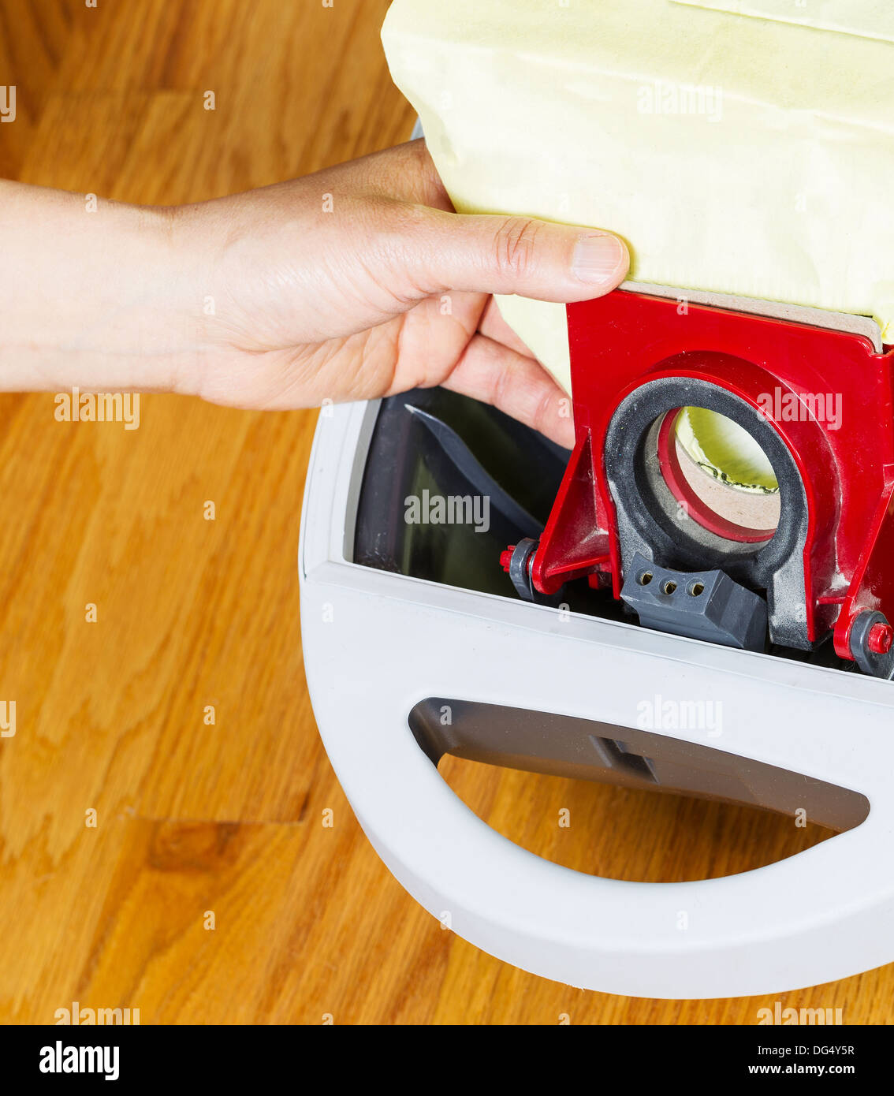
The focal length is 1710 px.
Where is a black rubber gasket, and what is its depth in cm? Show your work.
Position in the image: (657, 508)
Edge pixels: (620, 404), (780, 568)
Size in pixels = √((780 - 620)² + (568 - 404)²) = 229 px
Physical size ≈ 6.6 cm
Distance = focal length × physical size / size in pixels = 1710 × 6.6 / 229 = 49.3 cm
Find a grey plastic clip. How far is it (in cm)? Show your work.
Position in the image: (696, 605)
Edge pixels: (624, 582), (766, 627)
Size in pixels = √((766 - 624)² + (627 - 582)²) = 149 px
Physical size ≈ 4.2 cm
Distance = focal length × physical size / size in pixels = 1710 × 4.2 / 149 = 48.2 cm
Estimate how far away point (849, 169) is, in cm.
43.0
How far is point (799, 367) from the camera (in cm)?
45.7
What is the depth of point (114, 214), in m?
0.582
